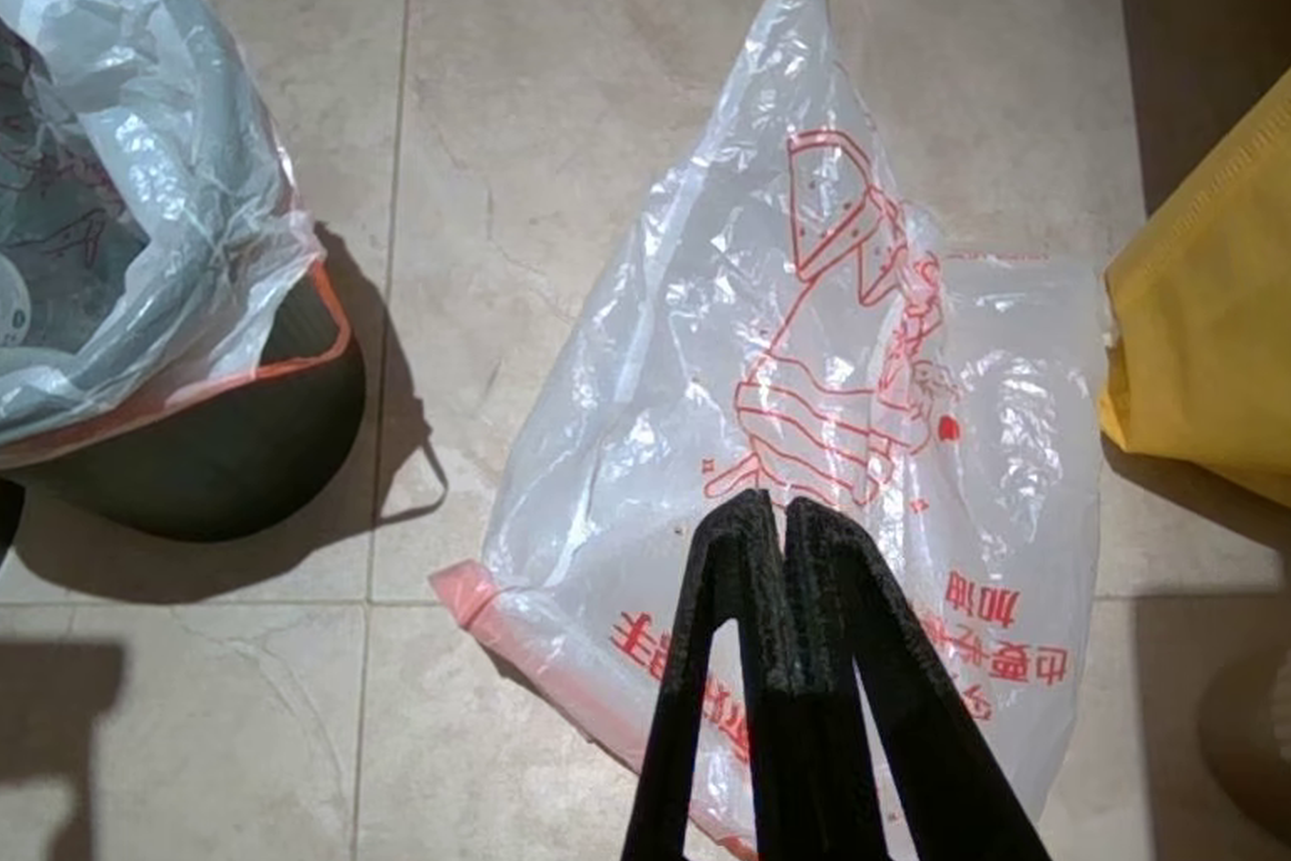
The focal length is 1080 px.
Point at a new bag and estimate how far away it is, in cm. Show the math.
Position in the image: (828, 469)
Edge pixels: (592, 294), (1095, 575)
Span in the image = √((1095 - 592)² + (575 - 294)²) = 576 px
Physical span ≈ 32.7 cm
Depth = focal length · physical span / span in the image = 1080 · 32.7 / 576 = 61.3 cm
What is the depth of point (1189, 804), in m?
0.655
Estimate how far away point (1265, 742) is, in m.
0.584
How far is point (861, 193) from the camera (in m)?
0.617
